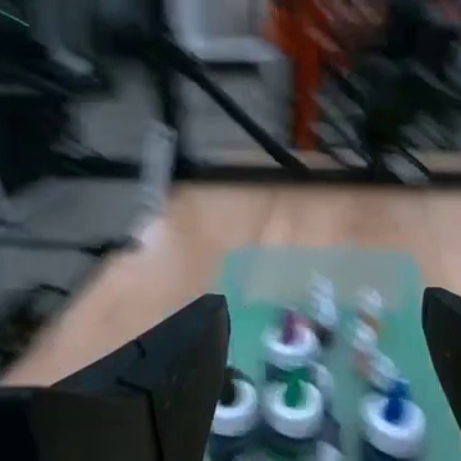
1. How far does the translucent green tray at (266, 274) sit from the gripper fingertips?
The separation between the fingertips and the translucent green tray at (266, 274) measures 356 mm.
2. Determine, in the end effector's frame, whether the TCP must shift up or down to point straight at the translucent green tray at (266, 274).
In the gripper's own frame, the vertical direction toward the translucent green tray at (266, 274) is down.
